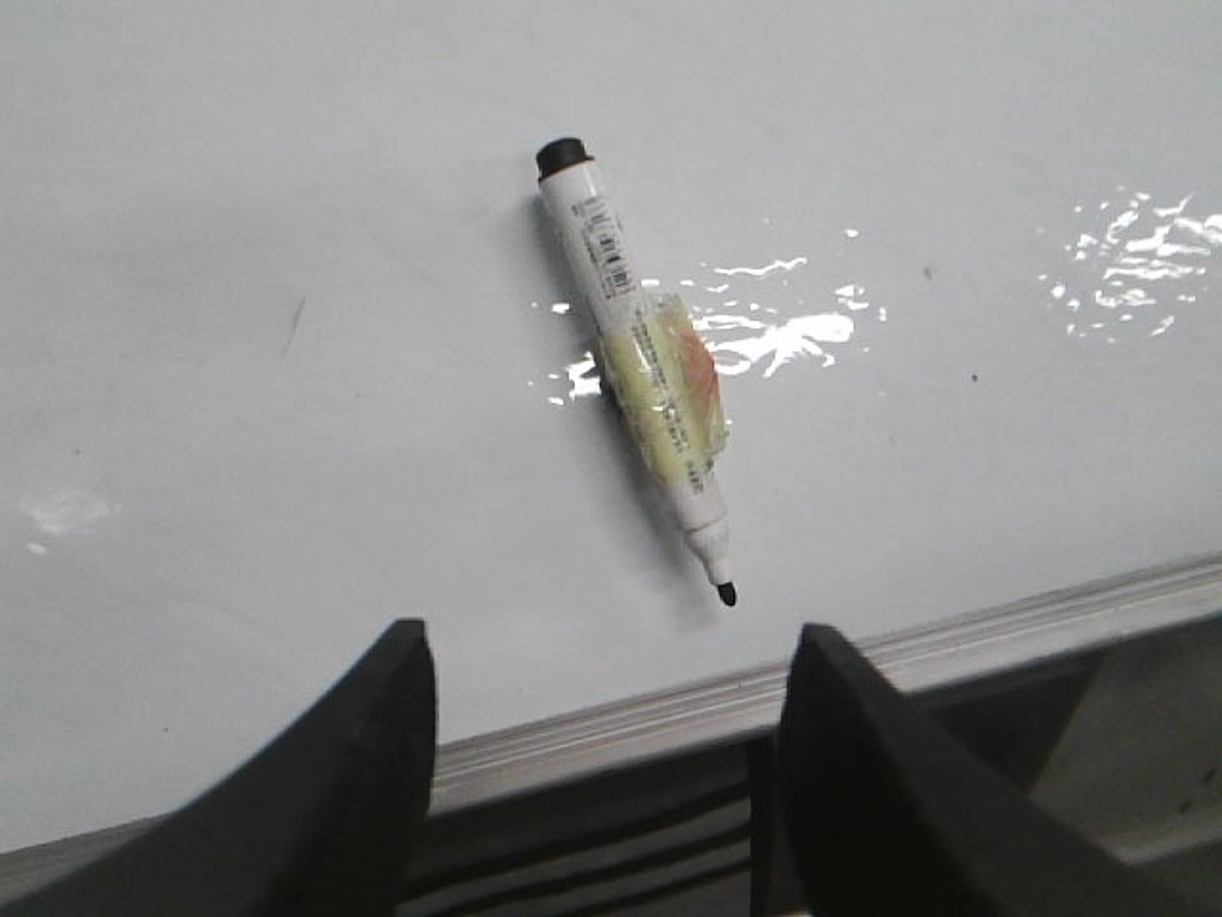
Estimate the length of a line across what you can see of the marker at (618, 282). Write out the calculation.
Actual span ≈ 11.0 cm
Edge pixels: (555, 143), (727, 518)
Span in the image = sqrt((727 - 555)^2 + (518 - 143)^2) = 413 px
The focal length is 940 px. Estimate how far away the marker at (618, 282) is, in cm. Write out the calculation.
Depth = focal length * actual span / span in the image = 940 * 11.0 / 413 = 25.0 cm
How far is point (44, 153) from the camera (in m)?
0.245
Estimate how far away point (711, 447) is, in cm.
25.9
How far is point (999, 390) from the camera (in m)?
0.279
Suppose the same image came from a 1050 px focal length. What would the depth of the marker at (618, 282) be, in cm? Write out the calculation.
Depth = focal length * actual span / span in the image = 1050 * 11.0 / 413 = 28.0 cm
